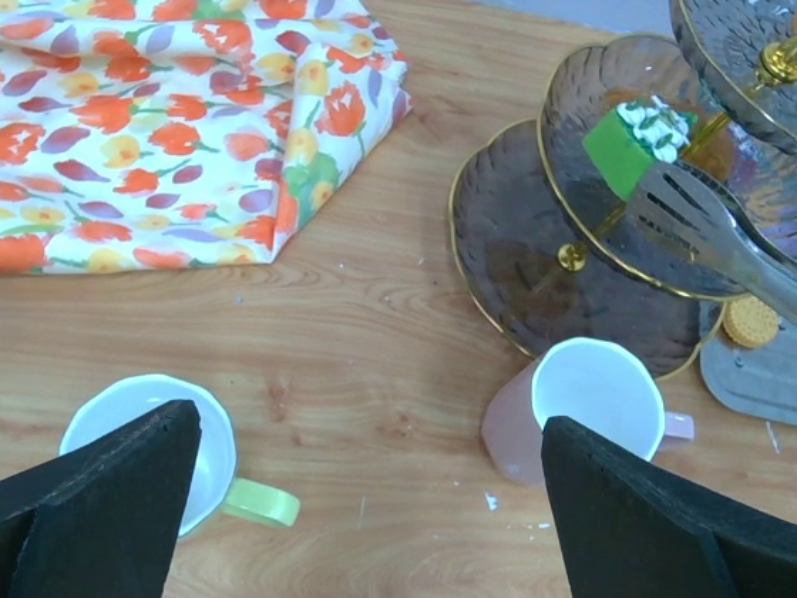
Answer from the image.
Q: Which should a helper touch first if told to work through the objects from left to right in this photo, the green cake or the yellow-green mug?
A: the yellow-green mug
Q: If the gripper needs to reach the yellow-green mug, does it go left or right from the camera's viewpoint?
A: left
Q: Would the green cake get closer to the centre if the camera's view shifted left?
A: no
Q: Which is safer from a crop that removes the bottom part of the photo, the yellow-green mug or the green cake?
A: the green cake
